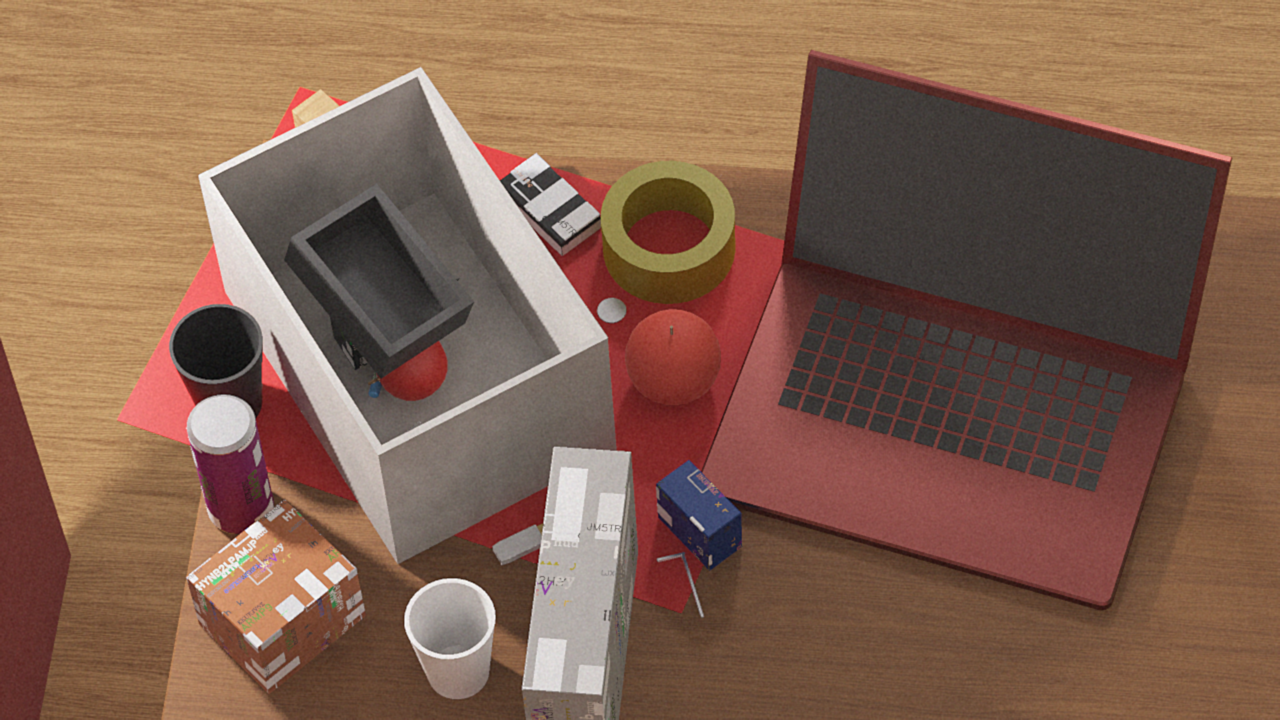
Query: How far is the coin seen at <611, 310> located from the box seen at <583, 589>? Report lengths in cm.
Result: 38cm
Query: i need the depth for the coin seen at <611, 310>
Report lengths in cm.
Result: 324cm
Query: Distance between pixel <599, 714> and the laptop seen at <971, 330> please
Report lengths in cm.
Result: 51cm
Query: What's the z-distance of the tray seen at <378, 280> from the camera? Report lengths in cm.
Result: 317cm
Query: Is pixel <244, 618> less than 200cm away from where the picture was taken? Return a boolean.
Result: False
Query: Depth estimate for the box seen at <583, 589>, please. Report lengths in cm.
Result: 293cm
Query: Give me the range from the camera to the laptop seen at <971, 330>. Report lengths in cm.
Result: 321cm
